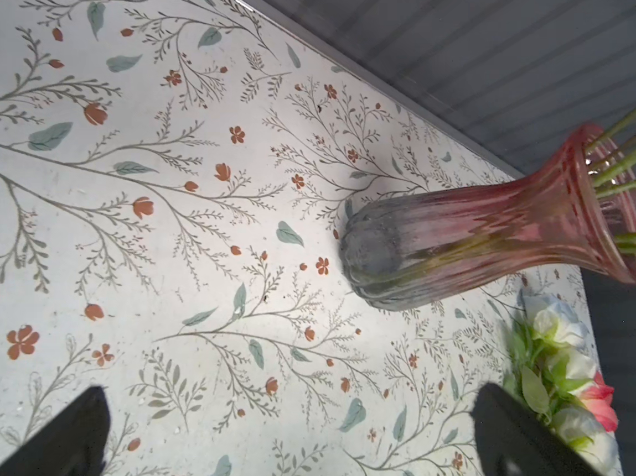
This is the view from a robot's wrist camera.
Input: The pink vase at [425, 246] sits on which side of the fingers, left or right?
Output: right
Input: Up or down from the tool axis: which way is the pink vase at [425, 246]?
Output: down
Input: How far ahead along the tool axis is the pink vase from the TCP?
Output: 7.5 in
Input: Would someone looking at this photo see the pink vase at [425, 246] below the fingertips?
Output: no
